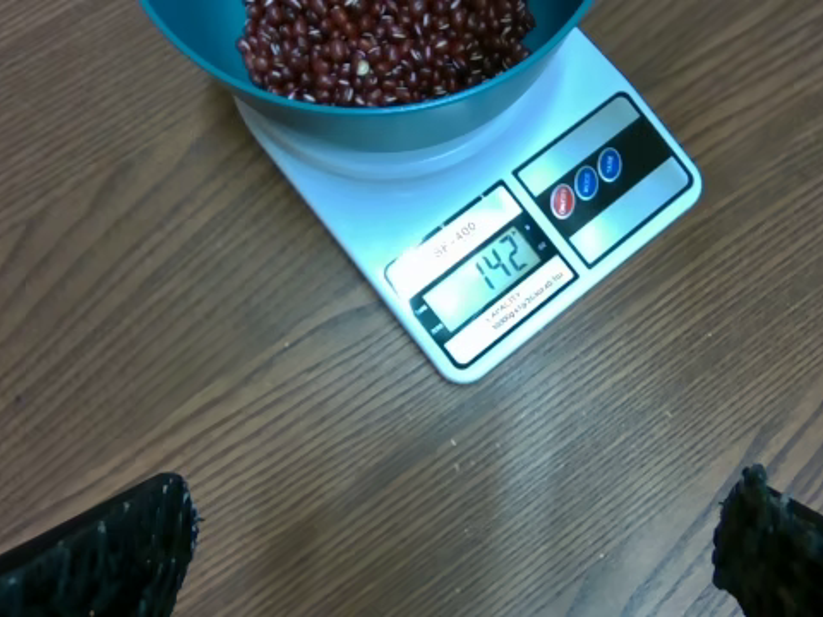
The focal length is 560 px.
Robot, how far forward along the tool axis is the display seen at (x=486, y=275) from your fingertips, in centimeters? 15.5 cm
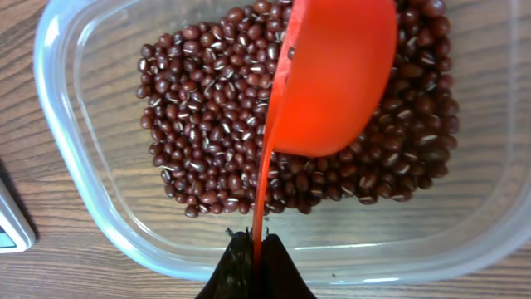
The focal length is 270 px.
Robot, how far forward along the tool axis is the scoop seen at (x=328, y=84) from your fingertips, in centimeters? 2.2 cm
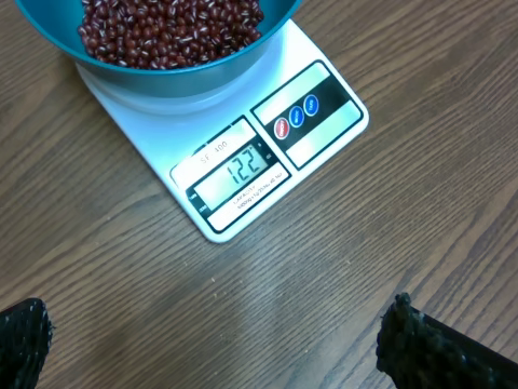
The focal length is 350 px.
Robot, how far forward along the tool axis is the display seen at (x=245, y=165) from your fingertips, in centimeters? 16.0 cm
